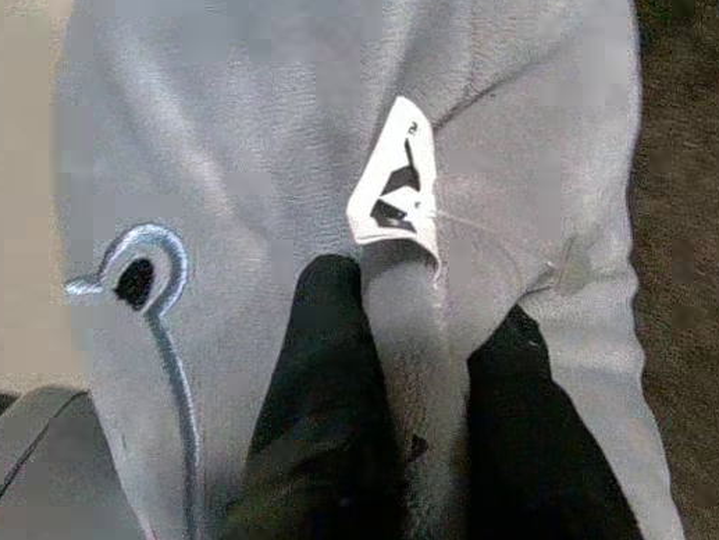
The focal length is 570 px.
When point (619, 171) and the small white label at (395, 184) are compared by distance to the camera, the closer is the small white label at (395, 184).
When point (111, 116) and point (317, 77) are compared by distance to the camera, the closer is point (317, 77).
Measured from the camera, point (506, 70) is 0.104 m away.
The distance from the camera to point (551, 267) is 0.100 m.
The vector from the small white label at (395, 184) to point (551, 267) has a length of 0.033 m.
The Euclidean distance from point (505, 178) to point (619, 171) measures 0.028 m.
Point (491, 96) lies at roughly 0.103 m from the camera.
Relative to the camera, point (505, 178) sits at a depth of 0.097 m.
